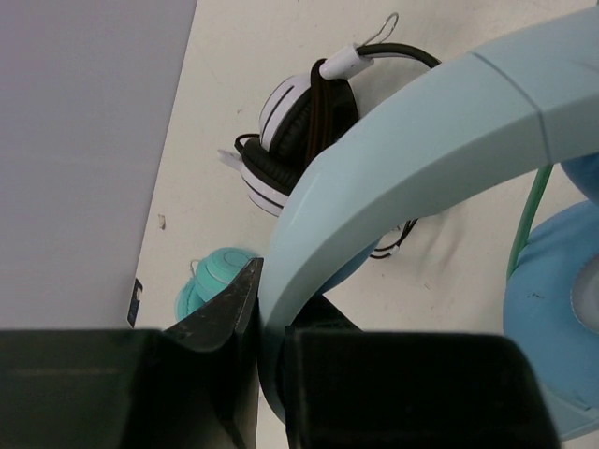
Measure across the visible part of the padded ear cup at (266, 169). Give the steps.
Actual size ≈ 2.2 cm
Edges: (259, 179), (274, 159)
Size in pixels = √((274 − 259)² + (179 − 159)²) = 25 px
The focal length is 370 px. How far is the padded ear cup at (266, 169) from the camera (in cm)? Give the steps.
Depth = focal length × actual size / size in pixels = 370 × 2.2 / 25 = 32.6 cm
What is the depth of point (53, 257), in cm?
60.7
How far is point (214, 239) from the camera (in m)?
0.547
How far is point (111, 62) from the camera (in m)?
0.517
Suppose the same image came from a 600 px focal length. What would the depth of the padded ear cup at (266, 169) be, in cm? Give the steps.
Depth = focal length × actual size / size in pixels = 600 × 2.2 / 25 = 52.8 cm
